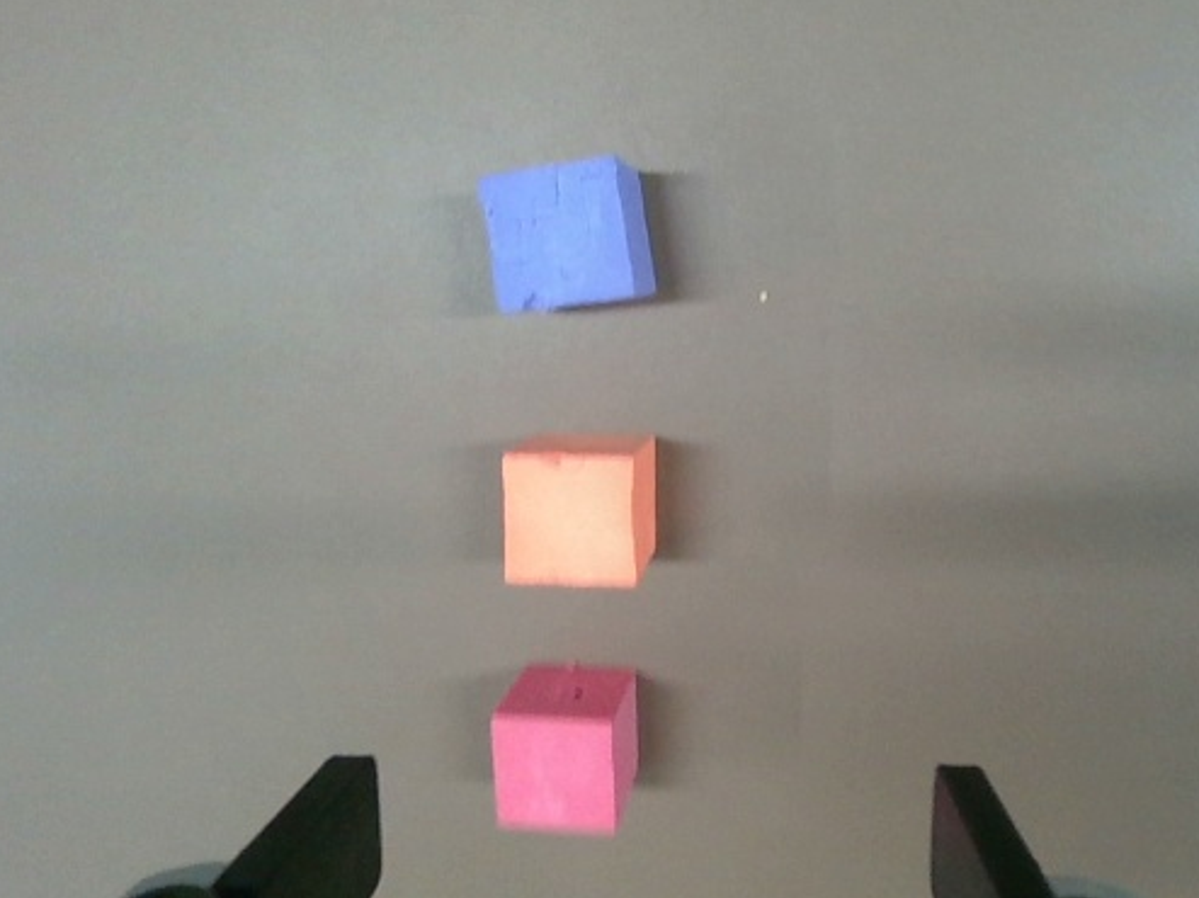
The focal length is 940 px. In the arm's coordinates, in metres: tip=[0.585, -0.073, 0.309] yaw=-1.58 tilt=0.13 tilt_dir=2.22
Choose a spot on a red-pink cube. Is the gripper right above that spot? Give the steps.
Red-pink cube: pixel (566, 724)
Spot straight below the gripper: (757, 482)
Offset right in the picture ≈ -0.089 m
Offset up in the picture ≈ -0.108 m
Picture right, in the arm's axes = (cos(yaw), sin(yaw)) = (cos(-1.58), sin(-1.58)) = (-0.009, -1.000)
Picture up, in the arm's axes = (-sin(yaw), cos(yaw)) = (1.000, -0.009)
Move = offset right * picture right + offset up * picture up = -0.089 * (-0.009, -1.000) + (-0.108) * (1.000, -0.009) = (-0.107, 0.090) m
Target = tip + move = (0.585, -0.073) + (-0.107, 0.090) = (0.478, 0.017) m
Distance to move = sqrt((-0.107)^2 + 0.090^2) = 0.140 m
Lined up (within 0.02 m)? 0.140 >= 0.02, so no
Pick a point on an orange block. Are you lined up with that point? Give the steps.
Orange block: pixel (576, 489)
Spot straight below the gripper: (757, 482)
Offset right in the picture ≈ -0.077 m
Offset up in the picture ≈ 0.008 m
Picture right, in the arm's axes = (cos(yaw), sin(yaw)) = (cos(-1.58), sin(-1.58)) = (-0.009, -1.000)
Picture up, in the arm's axes = (-sin(yaw), cos(yaw)) = (1.000, -0.009)
Move = offset right * picture right + offset up * picture up = -0.077 * (-0.009, -1.000) + 0.008 * (1.000, -0.009) = (0.009, 0.077) m
Target = tip + move = (0.585, -0.073) + (0.009, 0.077) = (0.594, 0.004) m
Distance to move = sqrt(0.009^2 + 0.077^2) = 0.078 m
Lined up (within 0.02 m)? 0.078 >= 0.02, so no
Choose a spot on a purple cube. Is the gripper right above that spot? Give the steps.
Purple cube: pixel (566, 222)
Spot straight below the gripper: (757, 482)
Offset right in the picture ≈ -0.075 m
Offset up in the picture ≈ 0.124 m
Picture right, in the arm's axes = (cos(yaw), sin(yaw)) = (cos(-1.58), sin(-1.58)) = (-0.009, -1.000)
Picture up, in the arm's axes = (-sin(yaw), cos(yaw)) = (1.000, -0.009)
Move = offset right * picture right + offset up * picture up = -0.075 * (-0.009, -1.000) + 0.124 * (1.000, -0.009) = (0.125, 0.074) m
Target = tip + move = (0.585, -0.073) + (0.125, 0.074) = (0.710, 0.001) m
Distance to move = sqrt(0.125^2 + 0.074^2) = 0.145 m
Lined up (within 0.02 m)? 0.145 >= 0.02, so no
